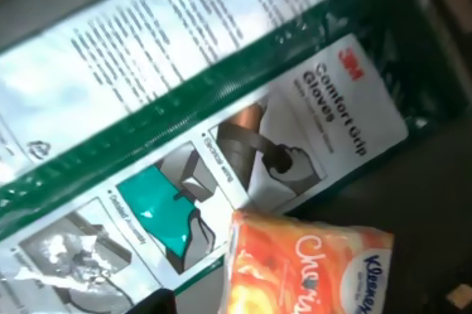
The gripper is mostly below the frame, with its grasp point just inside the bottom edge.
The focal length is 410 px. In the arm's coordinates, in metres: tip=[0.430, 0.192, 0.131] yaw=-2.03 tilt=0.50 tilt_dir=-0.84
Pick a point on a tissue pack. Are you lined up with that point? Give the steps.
Tissue pack: at (302, 271)
Where the gripper would land: (251, 248)
Error right in the picture ≈ 0.022 m
Error up in the picture ≈ -0.010 m
Picture right, in the arm's axes = (cos(yaw), sin(yaw)) = (cos(-2.03), sin(-2.03)) = (-0.443, -0.896)
Picture up, in the arm's axes = (-sin(yaw), cos(yaw)) = (0.896, -0.443)
Move = error right × picture right + error up × picture up = 0.022 × (-0.443, -0.896) + (-0.010) × (0.896, -0.443) = (-0.019, -0.015) m
Goal = tip + move = (0.430, 0.192) + (-0.019, -0.015) = (0.411, 0.177) m
Length of the move = √((-0.019)² + (-0.015)²) = 0.024 m
Lined up (within 0.02 m)? 0.024 ≥ 0.02, so no
